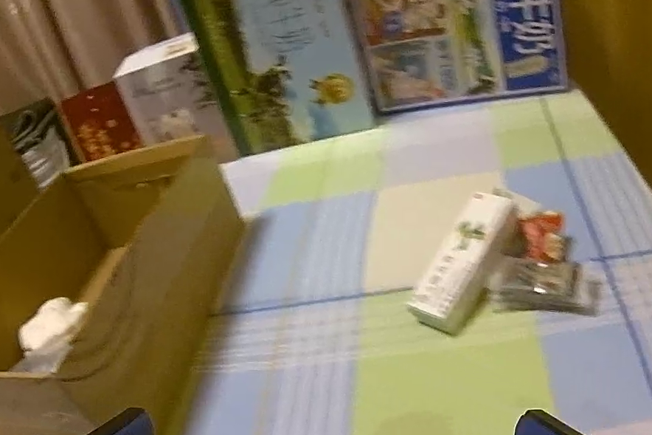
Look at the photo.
Given a 10 cm finger opening, is the white carton at [457, 269] too wide? no
Considering only horizontal position, should the white carton at [457, 269] be moved right or left to be centred in the frame? left
